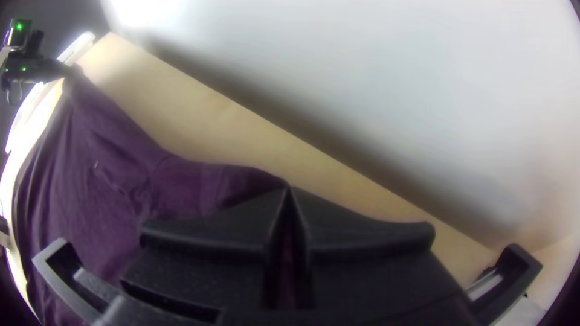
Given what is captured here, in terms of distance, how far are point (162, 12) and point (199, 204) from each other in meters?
0.51

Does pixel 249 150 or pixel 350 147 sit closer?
pixel 249 150

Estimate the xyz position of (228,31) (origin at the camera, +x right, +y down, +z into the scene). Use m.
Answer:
(-0.114, -0.195, 0.331)

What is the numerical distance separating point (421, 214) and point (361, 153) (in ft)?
0.59

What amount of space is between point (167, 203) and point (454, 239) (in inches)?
13.37

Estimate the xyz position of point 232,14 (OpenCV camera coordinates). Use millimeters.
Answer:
(-98, -210, 296)

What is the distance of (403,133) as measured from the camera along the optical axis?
0.28m

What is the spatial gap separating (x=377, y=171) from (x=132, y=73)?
0.50 metres

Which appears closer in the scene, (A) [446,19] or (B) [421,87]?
(A) [446,19]

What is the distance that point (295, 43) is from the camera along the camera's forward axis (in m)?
0.28

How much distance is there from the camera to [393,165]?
33.7 cm

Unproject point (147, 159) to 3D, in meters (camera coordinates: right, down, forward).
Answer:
(-0.163, 0.023, 0.194)

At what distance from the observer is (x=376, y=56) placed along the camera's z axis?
223 millimetres

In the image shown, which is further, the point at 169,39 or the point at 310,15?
the point at 169,39

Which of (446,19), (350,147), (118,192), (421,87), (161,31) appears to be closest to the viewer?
(446,19)

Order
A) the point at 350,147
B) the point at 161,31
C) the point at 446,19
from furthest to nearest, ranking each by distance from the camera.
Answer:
the point at 161,31 → the point at 350,147 → the point at 446,19

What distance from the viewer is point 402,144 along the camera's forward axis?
0.962ft

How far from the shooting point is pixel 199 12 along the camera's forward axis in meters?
0.33

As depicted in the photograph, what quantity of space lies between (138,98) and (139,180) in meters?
0.15

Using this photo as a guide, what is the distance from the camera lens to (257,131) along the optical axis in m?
0.24

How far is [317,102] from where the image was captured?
1.120ft

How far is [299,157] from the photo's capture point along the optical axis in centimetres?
22.9

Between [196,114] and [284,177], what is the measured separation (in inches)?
5.52
